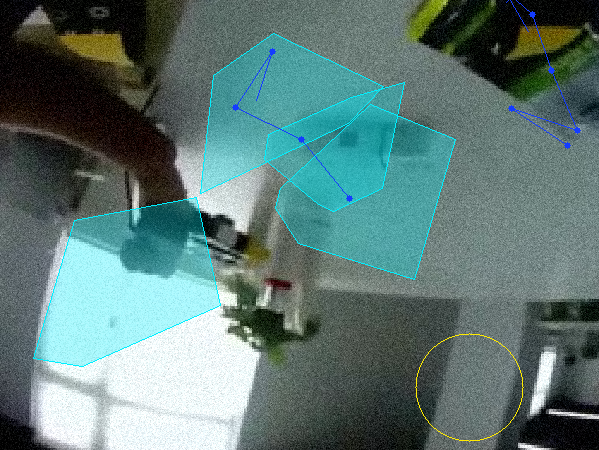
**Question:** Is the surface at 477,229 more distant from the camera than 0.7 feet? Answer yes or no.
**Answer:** Yes

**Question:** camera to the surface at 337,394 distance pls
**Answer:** 9.4 feet

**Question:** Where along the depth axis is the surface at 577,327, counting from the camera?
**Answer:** 6.2 feet

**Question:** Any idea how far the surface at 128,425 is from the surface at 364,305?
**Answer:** 7.8 feet

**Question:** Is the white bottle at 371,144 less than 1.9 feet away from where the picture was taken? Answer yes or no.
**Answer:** Yes

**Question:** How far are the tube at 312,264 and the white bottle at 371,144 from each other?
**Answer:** 0.8 feet

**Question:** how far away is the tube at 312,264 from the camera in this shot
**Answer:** 1.5 feet

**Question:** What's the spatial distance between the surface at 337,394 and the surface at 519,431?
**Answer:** 6.1 feet

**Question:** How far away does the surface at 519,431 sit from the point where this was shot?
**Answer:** 7.3 feet

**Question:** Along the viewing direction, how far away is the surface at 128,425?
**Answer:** 6.7 feet

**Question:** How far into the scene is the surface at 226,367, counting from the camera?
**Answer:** 8.1 feet

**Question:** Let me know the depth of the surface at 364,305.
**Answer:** 10.0 feet

